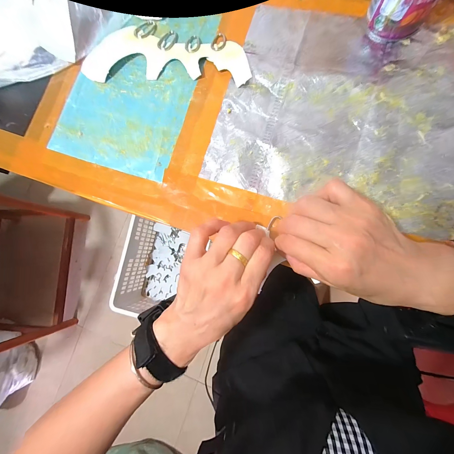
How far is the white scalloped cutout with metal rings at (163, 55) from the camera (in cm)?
28.1
